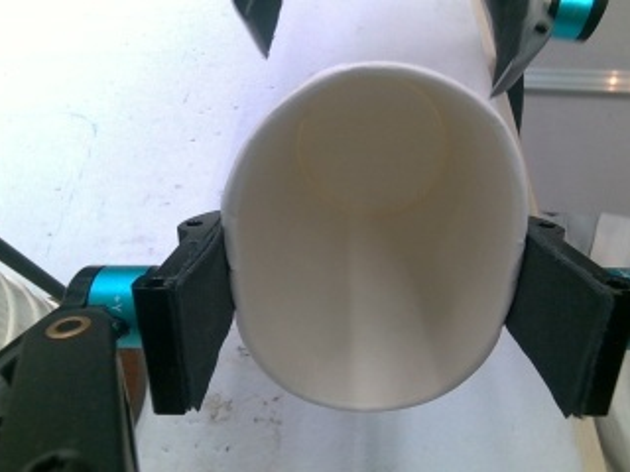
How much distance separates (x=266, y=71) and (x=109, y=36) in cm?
16.4

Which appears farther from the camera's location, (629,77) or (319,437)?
(629,77)

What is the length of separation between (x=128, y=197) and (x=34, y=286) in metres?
0.113

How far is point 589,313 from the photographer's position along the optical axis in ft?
0.235

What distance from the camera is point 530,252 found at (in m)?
0.089

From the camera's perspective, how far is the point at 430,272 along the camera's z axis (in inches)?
4.94

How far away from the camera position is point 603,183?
972 mm

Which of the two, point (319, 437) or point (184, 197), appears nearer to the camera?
point (319, 437)

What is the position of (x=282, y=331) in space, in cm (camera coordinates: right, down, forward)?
(-0.8, 2.3, 10.4)

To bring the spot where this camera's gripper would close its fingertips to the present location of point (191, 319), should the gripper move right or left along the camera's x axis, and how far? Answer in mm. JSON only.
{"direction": "left", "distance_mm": 35}

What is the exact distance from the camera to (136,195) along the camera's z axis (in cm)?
29.4

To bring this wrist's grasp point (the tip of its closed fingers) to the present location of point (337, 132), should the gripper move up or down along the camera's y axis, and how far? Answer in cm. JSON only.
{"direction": "up", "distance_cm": 4.2}

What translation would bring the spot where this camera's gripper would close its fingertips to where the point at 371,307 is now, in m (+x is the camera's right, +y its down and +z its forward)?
(0.004, 0.014, 0.012)

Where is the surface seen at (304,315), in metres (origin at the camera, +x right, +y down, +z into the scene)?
(-0.003, 0.021, 0.113)

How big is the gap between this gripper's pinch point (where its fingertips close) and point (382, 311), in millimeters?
19

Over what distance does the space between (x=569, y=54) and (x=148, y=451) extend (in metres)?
1.414

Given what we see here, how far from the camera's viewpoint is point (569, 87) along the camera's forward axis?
1122 millimetres

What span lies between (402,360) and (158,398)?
0.059 metres

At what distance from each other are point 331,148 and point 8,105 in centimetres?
34.1

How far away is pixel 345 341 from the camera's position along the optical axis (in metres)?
0.114

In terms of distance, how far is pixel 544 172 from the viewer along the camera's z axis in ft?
3.309

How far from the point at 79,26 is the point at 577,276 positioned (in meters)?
0.475

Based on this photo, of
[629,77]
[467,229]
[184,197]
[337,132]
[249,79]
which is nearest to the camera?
[467,229]

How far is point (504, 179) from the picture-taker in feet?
0.294

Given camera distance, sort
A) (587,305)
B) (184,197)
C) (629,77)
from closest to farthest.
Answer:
1. (587,305)
2. (184,197)
3. (629,77)

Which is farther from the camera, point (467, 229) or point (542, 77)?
point (542, 77)

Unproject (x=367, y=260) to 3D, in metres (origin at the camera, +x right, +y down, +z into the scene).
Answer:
(0.017, 0.008, 0.142)
